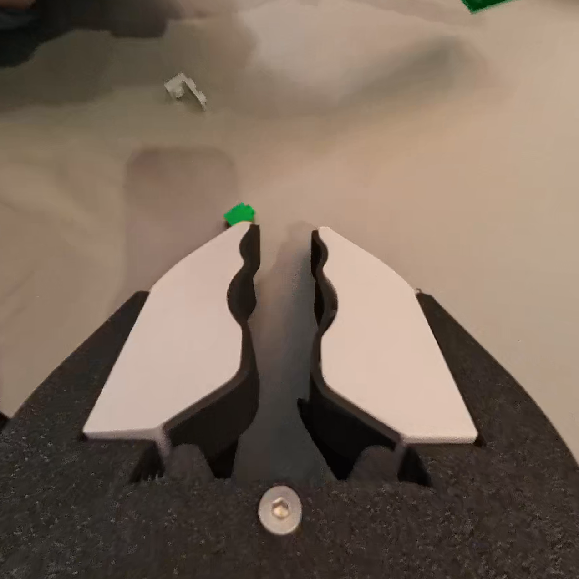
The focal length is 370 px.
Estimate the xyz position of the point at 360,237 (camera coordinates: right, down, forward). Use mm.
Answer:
(30, -23, 154)

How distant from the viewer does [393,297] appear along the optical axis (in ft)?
0.308

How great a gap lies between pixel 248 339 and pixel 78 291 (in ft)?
0.346

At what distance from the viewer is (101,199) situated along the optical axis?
0.505ft

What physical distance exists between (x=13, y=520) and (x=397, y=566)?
0.052 meters

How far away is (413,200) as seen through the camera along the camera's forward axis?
6.09 inches

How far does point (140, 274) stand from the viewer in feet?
0.499

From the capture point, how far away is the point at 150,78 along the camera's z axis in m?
0.158

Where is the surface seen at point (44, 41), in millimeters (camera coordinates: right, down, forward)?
(-114, -117, 158)

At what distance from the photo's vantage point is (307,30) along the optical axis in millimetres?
160

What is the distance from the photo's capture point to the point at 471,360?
0.078 meters

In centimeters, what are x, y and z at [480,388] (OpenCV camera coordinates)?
(3.7, 1.8, 7.3)

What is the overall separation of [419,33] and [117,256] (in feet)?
0.556

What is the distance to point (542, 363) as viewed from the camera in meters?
0.150

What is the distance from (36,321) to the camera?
15.0 cm

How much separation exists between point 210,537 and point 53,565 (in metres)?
0.019

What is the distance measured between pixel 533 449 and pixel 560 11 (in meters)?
0.204

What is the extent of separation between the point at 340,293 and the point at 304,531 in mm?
55
